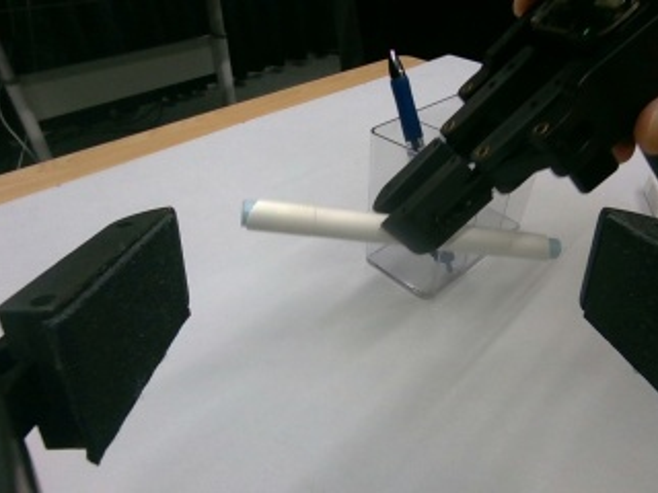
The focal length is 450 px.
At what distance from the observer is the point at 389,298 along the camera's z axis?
30.0cm

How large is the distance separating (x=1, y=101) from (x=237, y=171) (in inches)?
58.91

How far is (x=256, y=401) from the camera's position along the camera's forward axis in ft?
0.797

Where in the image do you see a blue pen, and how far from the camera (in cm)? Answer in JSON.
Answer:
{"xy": [406, 97], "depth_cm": 26.9}

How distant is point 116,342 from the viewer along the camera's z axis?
0.234 feet

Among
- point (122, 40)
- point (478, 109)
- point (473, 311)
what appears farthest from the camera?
point (122, 40)

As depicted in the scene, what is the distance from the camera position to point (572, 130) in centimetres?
13.9

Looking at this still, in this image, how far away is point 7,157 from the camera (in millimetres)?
1595

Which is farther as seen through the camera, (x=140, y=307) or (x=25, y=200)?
(x=25, y=200)

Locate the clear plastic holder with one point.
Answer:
(414,268)

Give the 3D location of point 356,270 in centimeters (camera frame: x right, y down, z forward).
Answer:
(2.0, 1.7, 32.4)

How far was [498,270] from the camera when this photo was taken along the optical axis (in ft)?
1.051

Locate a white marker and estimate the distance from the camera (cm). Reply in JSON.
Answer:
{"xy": [369, 229], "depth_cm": 18.5}

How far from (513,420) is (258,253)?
0.672 feet

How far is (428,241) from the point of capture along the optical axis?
0.176 m

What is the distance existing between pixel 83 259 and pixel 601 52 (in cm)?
15.8

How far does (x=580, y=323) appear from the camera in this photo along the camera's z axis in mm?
278

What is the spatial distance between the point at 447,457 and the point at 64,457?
18.7cm

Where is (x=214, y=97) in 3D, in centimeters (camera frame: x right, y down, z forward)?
(-55.8, -73.3, 222.1)

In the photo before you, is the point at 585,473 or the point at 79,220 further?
the point at 79,220
